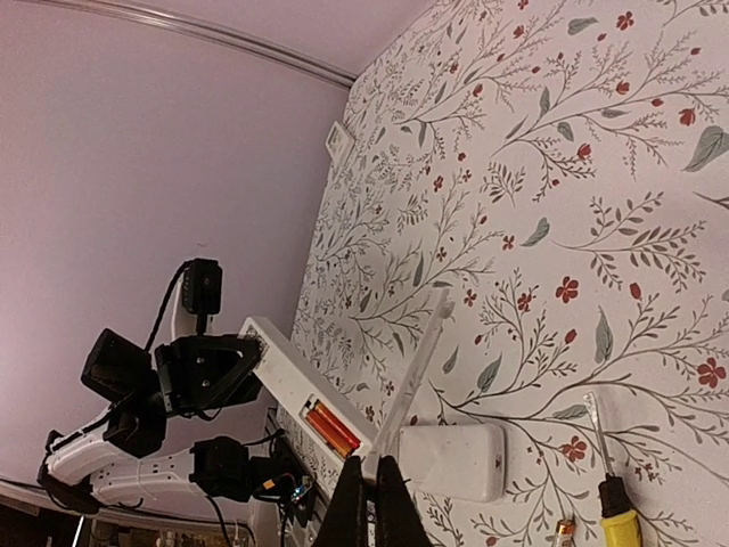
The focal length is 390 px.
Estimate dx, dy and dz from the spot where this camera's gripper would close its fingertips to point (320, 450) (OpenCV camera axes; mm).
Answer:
(-63, 189, 392)

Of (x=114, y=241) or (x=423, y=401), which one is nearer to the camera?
(x=423, y=401)

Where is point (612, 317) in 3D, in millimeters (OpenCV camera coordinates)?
(136, 25, 185)

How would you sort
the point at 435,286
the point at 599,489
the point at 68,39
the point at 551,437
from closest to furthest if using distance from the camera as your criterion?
the point at 599,489 → the point at 551,437 → the point at 435,286 → the point at 68,39

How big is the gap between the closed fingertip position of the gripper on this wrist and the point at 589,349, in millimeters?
161

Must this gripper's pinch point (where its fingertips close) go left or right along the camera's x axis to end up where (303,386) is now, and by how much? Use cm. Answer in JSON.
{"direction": "left", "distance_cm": 4.7}

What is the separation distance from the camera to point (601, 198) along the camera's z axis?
0.20m

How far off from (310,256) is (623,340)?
0.60 meters

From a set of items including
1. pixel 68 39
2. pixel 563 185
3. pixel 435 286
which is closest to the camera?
pixel 563 185

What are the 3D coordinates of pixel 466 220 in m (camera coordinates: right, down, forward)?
(0.086, -0.044, 0.328)

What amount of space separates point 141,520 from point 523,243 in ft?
2.80

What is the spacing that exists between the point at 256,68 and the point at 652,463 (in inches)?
34.67

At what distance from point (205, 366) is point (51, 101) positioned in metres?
0.68

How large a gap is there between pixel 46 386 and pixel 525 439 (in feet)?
2.60

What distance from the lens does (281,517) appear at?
549 millimetres

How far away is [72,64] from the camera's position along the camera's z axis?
55.6 centimetres

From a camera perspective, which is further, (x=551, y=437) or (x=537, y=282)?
(x=537, y=282)

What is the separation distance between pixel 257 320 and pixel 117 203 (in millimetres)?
516

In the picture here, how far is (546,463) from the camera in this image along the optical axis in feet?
0.64

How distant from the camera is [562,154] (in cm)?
24.1

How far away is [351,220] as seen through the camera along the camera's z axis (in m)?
0.57

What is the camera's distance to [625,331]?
0.17m

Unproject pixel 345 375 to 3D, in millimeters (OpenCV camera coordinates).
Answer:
(-26, 127, 466)

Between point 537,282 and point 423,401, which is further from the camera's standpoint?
point 423,401

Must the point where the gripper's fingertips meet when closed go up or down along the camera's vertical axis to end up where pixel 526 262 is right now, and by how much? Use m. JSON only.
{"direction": "up", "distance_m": 0.059}

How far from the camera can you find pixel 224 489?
0.46 metres

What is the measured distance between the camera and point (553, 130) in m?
0.25
